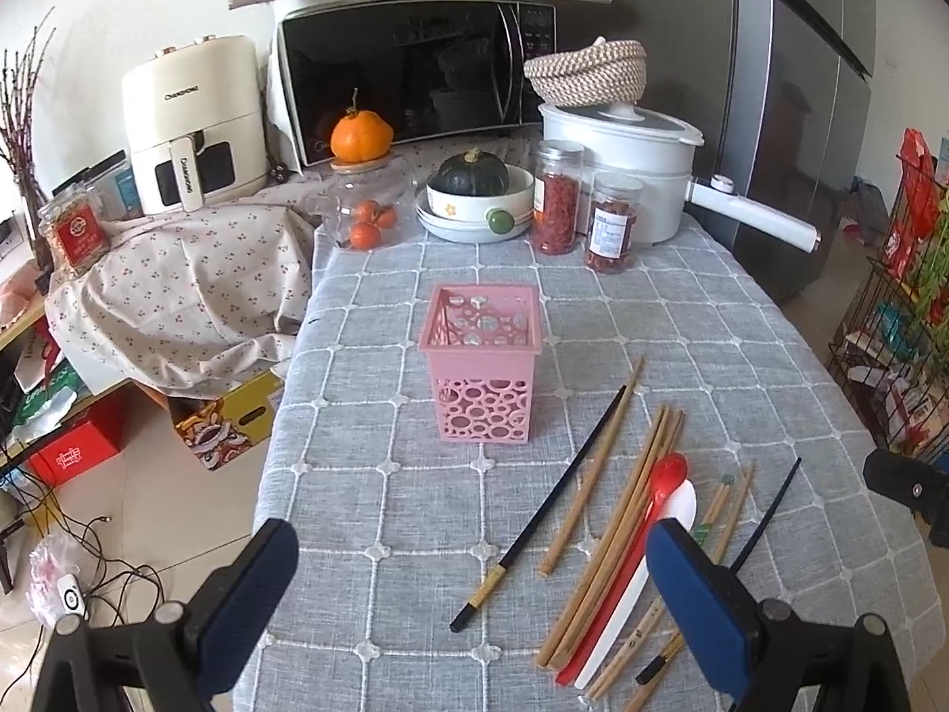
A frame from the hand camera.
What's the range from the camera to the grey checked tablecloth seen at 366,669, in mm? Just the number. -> 209
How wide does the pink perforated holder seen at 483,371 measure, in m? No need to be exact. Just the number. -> 0.07
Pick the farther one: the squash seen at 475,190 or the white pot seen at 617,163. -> squash
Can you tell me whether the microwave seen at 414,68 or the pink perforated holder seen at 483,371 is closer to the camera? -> pink perforated holder
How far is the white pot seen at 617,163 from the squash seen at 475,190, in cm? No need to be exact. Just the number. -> 19
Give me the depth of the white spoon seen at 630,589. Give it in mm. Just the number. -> 228
